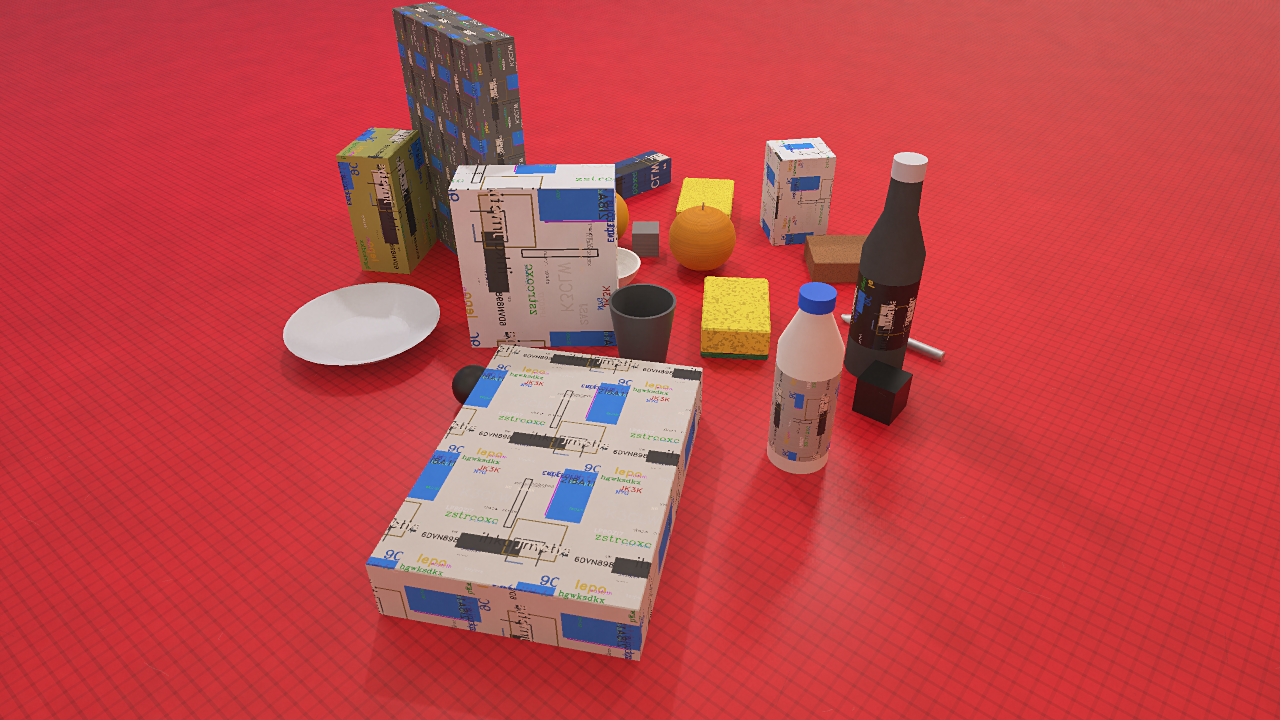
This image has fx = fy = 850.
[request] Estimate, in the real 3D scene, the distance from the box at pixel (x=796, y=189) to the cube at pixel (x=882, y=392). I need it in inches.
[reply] 14.6
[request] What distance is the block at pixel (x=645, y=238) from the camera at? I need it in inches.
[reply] 42.7
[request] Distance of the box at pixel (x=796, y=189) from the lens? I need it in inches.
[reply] 42.4
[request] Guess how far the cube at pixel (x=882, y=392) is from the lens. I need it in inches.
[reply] 31.7
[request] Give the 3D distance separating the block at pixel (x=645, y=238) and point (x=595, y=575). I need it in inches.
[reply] 22.6
